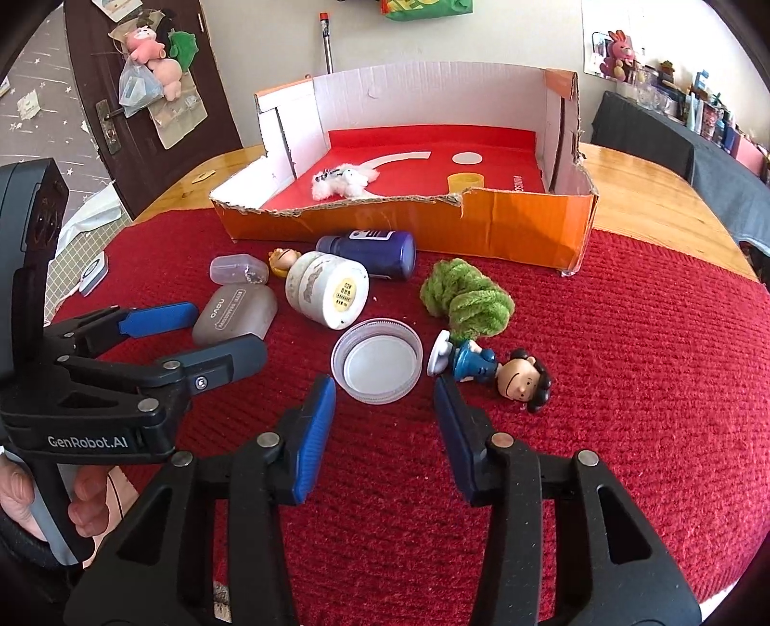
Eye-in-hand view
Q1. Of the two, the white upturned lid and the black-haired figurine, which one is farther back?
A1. the white upturned lid

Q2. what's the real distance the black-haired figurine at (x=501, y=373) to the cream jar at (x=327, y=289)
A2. approximately 8.4 centimeters

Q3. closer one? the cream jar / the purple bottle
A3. the cream jar

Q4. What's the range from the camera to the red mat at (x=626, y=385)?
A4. approximately 10.5 centimeters

